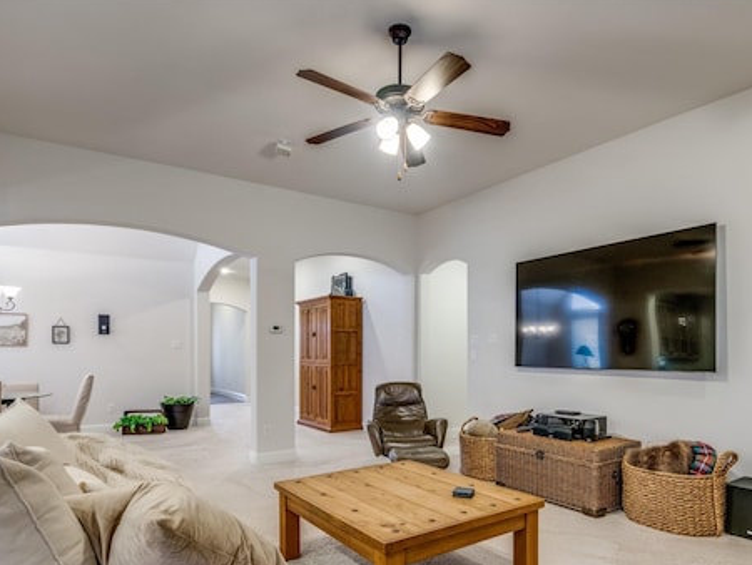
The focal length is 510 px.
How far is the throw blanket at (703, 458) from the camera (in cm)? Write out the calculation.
Edges: (701, 441), (701, 475)
Actual size ≈ 23.0 cm
Apparent size = 475 - 441 = 34 px
Distance = focal length * actual size / apparent size = 510 * 23.0 / 34 = 345.0 cm
